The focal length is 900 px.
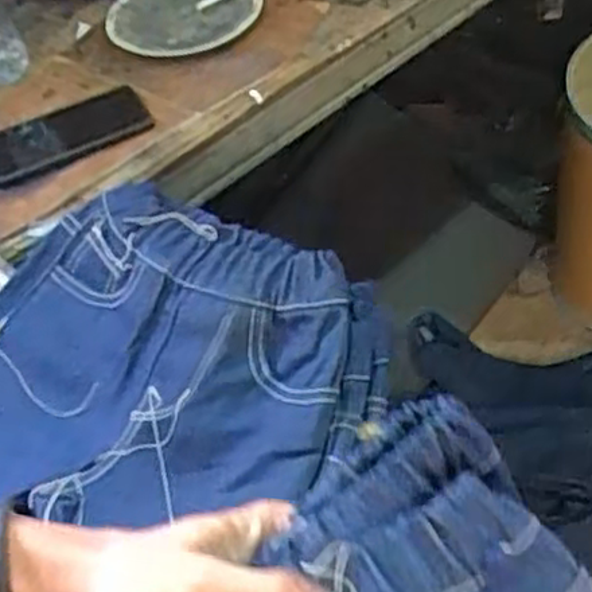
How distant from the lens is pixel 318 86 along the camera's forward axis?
0.98m

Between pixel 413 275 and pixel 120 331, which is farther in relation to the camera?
pixel 413 275

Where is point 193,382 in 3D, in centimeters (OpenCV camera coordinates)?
(-6.7, 5.8, 61.3)

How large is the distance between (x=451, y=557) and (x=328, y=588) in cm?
5.2

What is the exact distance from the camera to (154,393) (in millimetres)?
620

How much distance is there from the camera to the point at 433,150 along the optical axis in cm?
175.9

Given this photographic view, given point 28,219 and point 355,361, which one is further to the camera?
point 28,219

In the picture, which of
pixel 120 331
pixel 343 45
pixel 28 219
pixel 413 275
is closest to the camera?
pixel 120 331

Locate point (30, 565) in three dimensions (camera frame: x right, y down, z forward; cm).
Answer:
(-11.3, 11.6, 40.4)

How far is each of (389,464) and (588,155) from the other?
1.12 meters

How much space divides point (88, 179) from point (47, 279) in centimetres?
21.6

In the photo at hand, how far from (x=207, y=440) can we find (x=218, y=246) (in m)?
0.14

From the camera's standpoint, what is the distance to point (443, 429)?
0.41m

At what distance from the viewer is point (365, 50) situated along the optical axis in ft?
3.36

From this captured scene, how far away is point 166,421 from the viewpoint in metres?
0.61

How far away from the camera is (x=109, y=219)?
27.10 inches

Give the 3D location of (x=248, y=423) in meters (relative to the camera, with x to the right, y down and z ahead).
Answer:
(-0.030, 0.083, 0.597)

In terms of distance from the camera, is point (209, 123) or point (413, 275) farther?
point (413, 275)

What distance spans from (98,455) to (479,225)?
1270mm

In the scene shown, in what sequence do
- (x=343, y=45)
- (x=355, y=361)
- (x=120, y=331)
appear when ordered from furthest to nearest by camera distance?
(x=343, y=45) → (x=120, y=331) → (x=355, y=361)

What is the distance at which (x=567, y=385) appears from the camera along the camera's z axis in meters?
1.57

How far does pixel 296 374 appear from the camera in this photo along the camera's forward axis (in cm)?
59.6

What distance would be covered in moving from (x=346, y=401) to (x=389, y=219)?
123.7 centimetres
